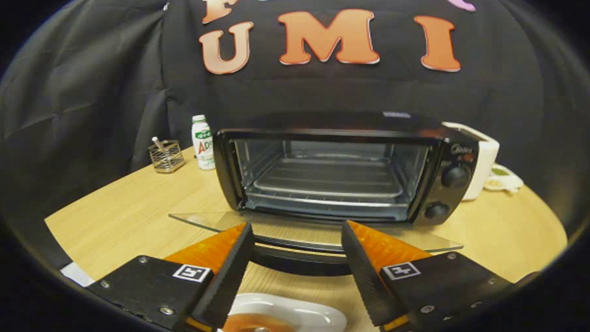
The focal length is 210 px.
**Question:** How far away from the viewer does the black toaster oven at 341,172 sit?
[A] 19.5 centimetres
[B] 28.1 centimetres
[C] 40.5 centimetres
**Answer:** [C]

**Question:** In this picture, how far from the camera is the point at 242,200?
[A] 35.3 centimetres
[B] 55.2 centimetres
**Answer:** [A]

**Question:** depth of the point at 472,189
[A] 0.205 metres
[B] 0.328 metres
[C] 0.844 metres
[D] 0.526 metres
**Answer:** [B]

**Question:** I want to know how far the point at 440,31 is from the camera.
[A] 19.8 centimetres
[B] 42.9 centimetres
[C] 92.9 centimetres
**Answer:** [B]

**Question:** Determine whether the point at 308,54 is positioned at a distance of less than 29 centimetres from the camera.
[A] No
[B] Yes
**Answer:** [A]

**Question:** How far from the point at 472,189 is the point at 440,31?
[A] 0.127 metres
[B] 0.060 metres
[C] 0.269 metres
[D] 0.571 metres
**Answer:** [D]

